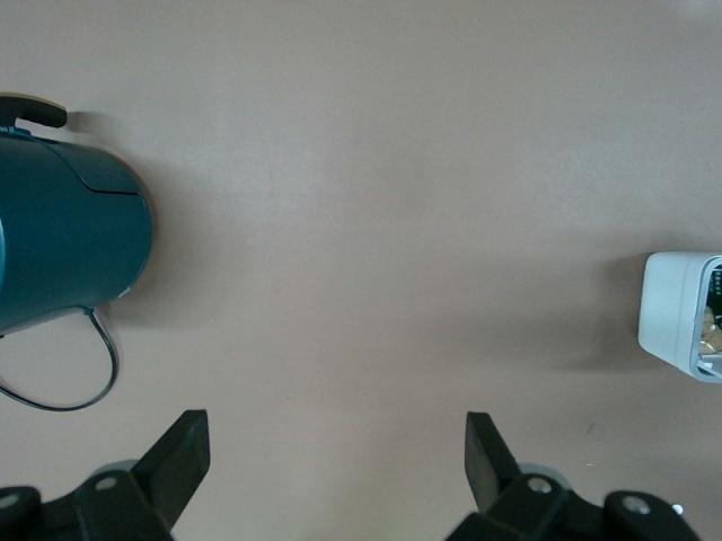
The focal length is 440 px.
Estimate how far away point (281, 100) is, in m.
0.598
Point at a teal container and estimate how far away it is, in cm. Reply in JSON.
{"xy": [63, 230], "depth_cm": 44.4}
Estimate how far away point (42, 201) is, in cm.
42.2
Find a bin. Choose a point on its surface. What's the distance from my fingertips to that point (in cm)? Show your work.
Where the fingertips would meet: at (337, 440), depth ≈ 16.4 cm
Bin: at (675, 310), depth ≈ 53.4 cm
Forward = object depth − fingertip depth = 53.4 − 16.4 = 37.0 cm
Right of the fingertips ≈ 39.3 cm
Down from the fingertips ≈ -1.9 cm
Total distance = √(forward² + right² + down²) = √(37.0² + 39.3² + (-1.9)²) = 54.0 cm
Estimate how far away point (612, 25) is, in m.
0.569
